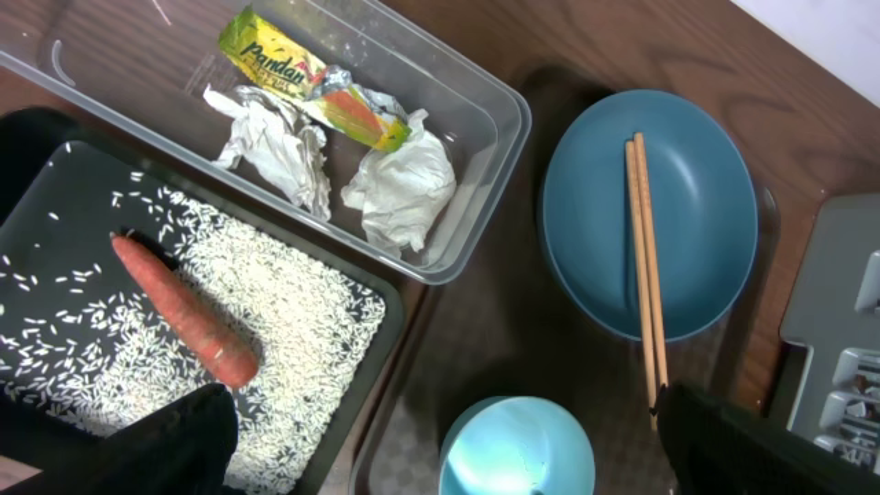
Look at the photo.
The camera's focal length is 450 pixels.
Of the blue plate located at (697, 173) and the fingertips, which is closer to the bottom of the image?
the fingertips
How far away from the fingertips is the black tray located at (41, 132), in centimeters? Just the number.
33.3
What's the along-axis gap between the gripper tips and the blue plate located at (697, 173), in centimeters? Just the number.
32.0
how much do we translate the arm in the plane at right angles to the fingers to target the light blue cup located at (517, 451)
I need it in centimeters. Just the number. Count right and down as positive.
+6.0, +23.2
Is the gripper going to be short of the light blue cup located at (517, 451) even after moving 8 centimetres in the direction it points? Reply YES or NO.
YES
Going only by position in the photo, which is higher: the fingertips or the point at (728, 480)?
the fingertips
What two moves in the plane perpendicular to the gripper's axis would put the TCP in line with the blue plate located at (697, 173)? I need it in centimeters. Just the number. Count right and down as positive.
+23.0, +4.4
